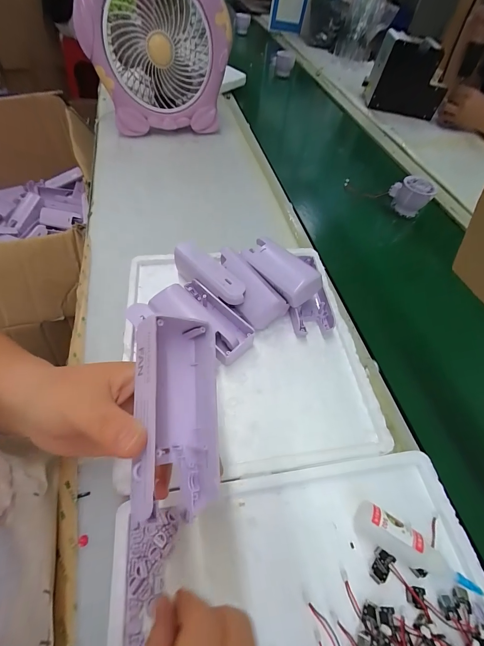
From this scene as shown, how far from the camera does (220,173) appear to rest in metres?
0.558

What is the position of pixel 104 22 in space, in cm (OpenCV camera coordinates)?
(-23.5, -51.1, 49.2)

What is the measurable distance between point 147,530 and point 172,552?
24 mm

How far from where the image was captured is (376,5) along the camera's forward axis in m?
1.012

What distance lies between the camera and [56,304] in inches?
18.71

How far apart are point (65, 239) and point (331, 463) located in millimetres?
471

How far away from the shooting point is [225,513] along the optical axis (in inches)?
9.39

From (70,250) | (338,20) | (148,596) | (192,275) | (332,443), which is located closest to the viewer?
(148,596)

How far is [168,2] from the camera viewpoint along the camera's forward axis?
1.617ft

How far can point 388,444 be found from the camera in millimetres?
269

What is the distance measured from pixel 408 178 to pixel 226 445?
21.36 inches

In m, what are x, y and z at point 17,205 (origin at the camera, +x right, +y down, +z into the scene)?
(-0.566, -0.295, 0.729)

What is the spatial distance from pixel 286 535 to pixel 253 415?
9.8 cm

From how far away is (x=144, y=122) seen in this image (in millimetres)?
582

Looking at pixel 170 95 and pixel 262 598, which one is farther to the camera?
pixel 170 95

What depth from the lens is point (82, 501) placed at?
246 mm

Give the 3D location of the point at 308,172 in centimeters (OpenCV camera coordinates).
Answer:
(40.3, -90.8, 174.5)

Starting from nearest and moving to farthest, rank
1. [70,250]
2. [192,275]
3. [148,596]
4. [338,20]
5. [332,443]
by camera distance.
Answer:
[148,596], [332,443], [192,275], [70,250], [338,20]

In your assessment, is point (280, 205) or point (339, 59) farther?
point (339, 59)

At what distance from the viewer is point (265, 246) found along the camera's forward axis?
356 millimetres

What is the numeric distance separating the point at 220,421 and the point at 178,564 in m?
0.110

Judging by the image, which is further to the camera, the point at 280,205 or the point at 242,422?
the point at 280,205

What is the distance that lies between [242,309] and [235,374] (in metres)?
0.073
